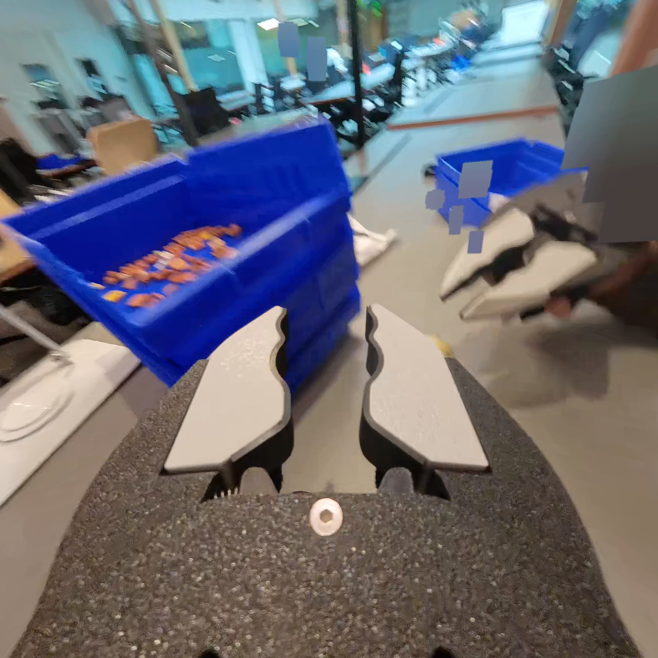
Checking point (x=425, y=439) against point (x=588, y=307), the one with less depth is point (x=425, y=439).
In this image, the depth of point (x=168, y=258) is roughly 0.34 m.
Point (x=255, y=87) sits 4.52 m from the camera.
